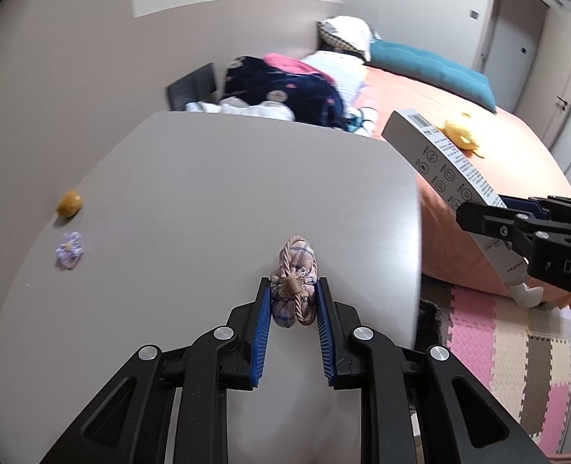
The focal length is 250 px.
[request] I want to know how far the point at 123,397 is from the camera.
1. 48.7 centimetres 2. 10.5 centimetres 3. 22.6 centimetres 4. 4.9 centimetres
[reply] 4. 4.9 centimetres
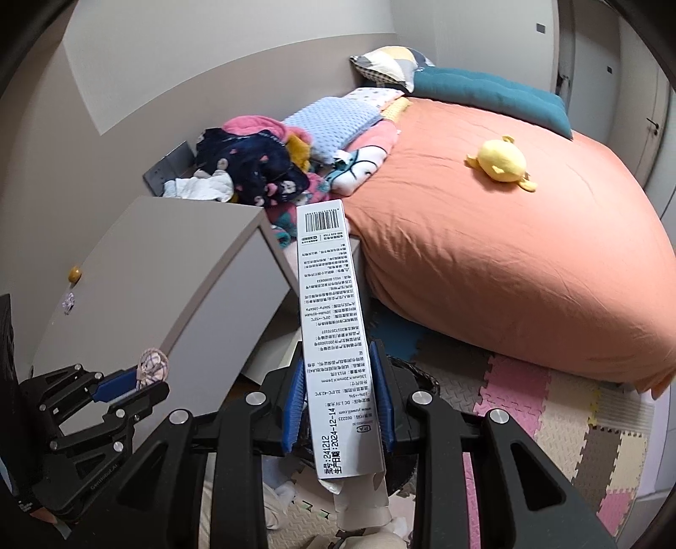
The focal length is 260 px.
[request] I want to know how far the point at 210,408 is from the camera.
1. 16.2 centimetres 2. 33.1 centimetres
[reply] 2. 33.1 centimetres
